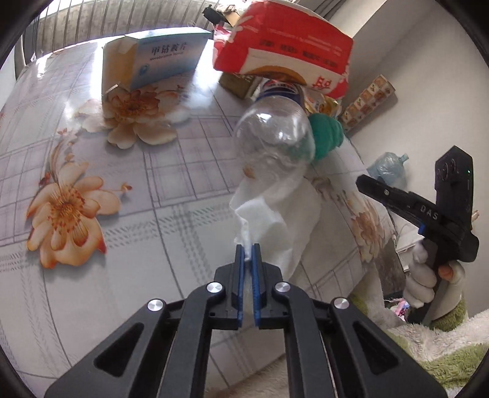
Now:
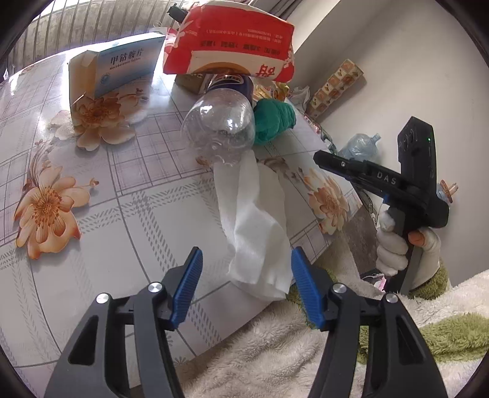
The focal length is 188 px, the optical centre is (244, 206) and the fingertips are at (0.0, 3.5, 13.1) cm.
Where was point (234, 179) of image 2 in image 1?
[286, 200]
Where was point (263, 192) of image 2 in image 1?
[311, 215]
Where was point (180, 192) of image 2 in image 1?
[228, 210]
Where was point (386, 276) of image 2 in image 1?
[411, 307]
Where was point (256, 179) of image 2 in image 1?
[305, 200]
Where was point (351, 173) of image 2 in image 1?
[395, 204]
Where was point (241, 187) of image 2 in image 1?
[291, 208]
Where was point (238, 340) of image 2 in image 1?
[273, 369]
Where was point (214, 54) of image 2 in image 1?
[272, 56]
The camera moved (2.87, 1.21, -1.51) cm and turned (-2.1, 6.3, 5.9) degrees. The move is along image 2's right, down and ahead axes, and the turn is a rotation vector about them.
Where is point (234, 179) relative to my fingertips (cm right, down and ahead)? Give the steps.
Same point in image 1: (286, 200)
Lens distortion: small
Without the rotation = (286, 200) rotated by (2.1, -6.3, -5.9) degrees = (264, 190)
Disparity in x = 264 - 234 = 30 px
Pixels from centre = 264 - 244 = 20 px
Depth = (focal length · move right - pixels from centre · move ahead) / disparity = (188 · 2.87 - 20 · (-1.51)) / 30 = (539.56 - (-30.2)) / 30 = 569.76 / 30 = 19.0 cm
Right of the camera = (x - centre x) · depth / focal length = (234 - 244) · 19.0 / 188 = -1.0 cm
Down from the camera = (y - centre y) · depth / focal length = (179 - 206) · 19.0 / 188 = -2.7 cm
From the fingertips = (right, down, depth) - fingertips = (-1.0, -2.7, 19.0) - (0.0, 3.5, 13.1) = (-1.0, -6.2, 5.9) cm
Is that point where the fingertips would close? no
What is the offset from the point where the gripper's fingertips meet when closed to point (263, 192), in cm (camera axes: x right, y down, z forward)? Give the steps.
Same point in image 1: (311, 215)
Lens distortion: too large to triangulate
Depth by eye ≈ 20.0 cm
Right of the camera = (x - centre x) · depth / focal length = (263 - 244) · 20.0 / 188 = 2.0 cm
Down from the camera = (y - centre y) · depth / focal length = (192 - 206) · 20.0 / 188 = -1.5 cm
From the fingertips = (right, down, depth) - fingertips = (2.0, -1.5, 20.0) - (0.0, 3.5, 13.1) = (2.0, -5.0, 6.9) cm
Is that point where the fingertips would close? no
